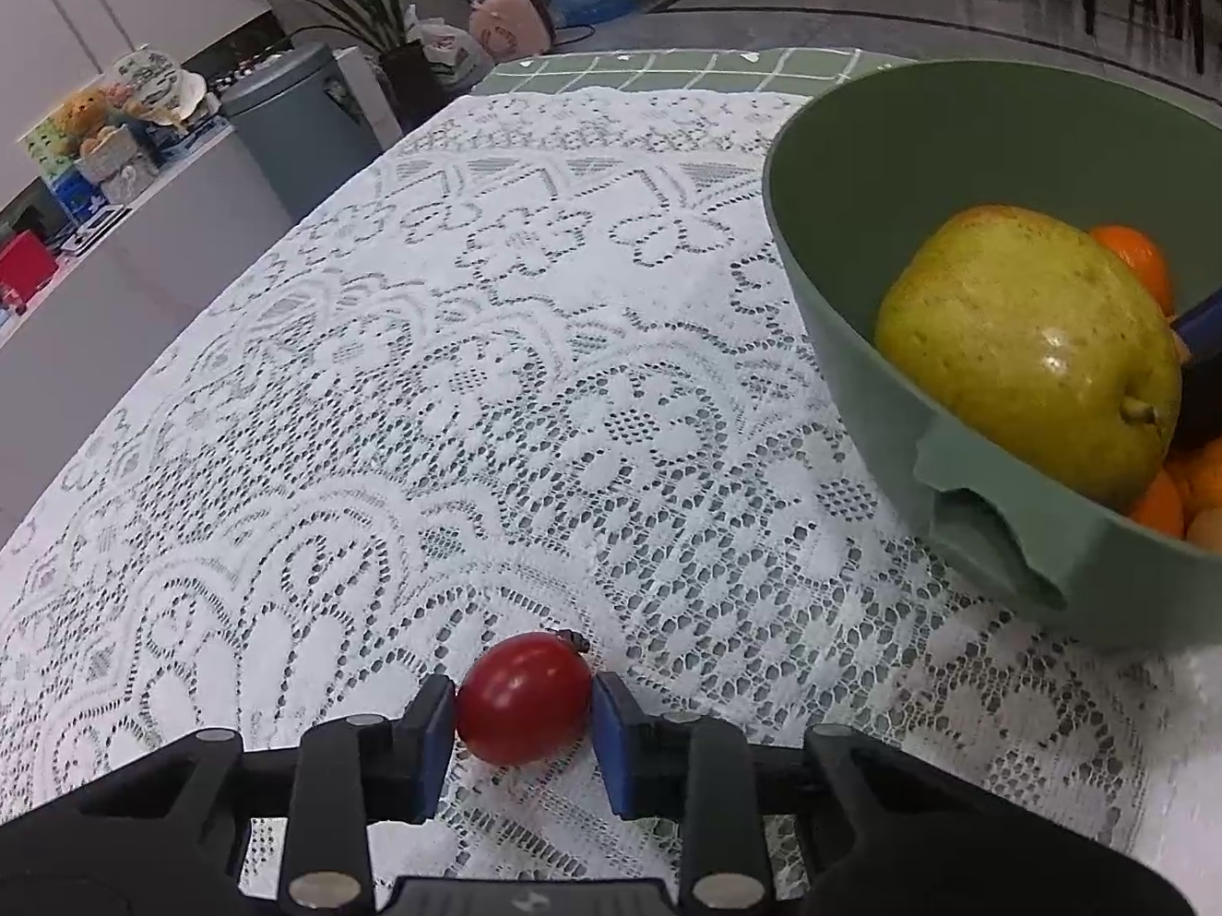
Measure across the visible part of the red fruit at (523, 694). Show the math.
True size ≈ 2.9 cm
Edge pixels: (521, 634), (526, 762)
Apparent size = √((526 − 521)² + (762 − 634)²) = 128 px
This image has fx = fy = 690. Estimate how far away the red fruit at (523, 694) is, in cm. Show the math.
Depth = focal length × true size ÷ apparent size = 690 × 2.9 ÷ 128 = 15.6 cm
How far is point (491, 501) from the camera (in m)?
0.22
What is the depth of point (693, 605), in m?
0.18
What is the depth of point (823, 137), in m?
0.15
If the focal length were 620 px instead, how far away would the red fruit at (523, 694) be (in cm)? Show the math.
Depth = focal length × true size ÷ apparent size = 620 × 2.9 ÷ 128 = 14.0 cm
